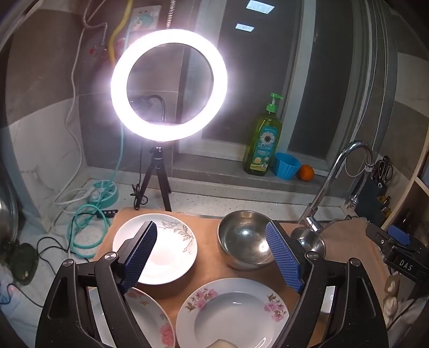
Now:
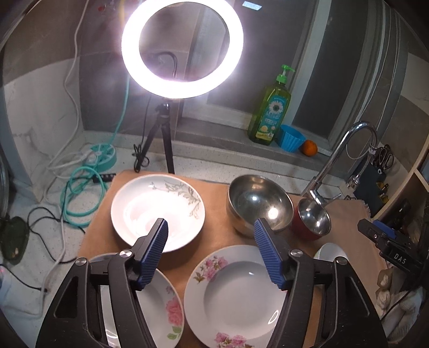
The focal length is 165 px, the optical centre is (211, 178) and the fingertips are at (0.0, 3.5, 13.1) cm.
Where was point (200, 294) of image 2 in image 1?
[191, 321]
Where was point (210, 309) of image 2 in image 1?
[200, 335]
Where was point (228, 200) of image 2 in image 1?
[218, 237]
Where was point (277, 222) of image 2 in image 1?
[268, 254]
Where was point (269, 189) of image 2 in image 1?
[260, 222]
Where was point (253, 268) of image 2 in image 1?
[242, 298]
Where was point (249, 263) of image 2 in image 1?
[239, 293]
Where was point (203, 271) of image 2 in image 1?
[194, 301]
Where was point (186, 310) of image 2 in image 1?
[177, 335]
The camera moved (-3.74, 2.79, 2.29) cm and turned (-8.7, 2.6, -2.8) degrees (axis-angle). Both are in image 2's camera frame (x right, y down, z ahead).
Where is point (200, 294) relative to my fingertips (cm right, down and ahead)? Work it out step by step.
In image 1: (191, 321)
Lens distortion: too large to triangulate
Estimated depth ~ 20.0 cm
Right of the camera ~ -1.7 cm
Down from the camera ~ 17.2 cm
Offset = (right, down, depth) - fingertips = (-1.7, 17.2, 20.0) - (0.0, 3.5, 13.1) = (-1.7, 13.7, 6.9) cm
Between the fingers? no
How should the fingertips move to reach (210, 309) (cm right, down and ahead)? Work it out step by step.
In image 1: (200, 335)
Lens distortion: too large to triangulate
Estimated depth ~ 18.9 cm
Right of the camera ~ -0.1 cm
Down from the camera ~ 19.8 cm
Offset = (right, down, depth) - fingertips = (-0.1, 19.8, 18.9) - (0.0, 3.5, 13.1) = (-0.1, 16.3, 5.8) cm
Between the fingers? no
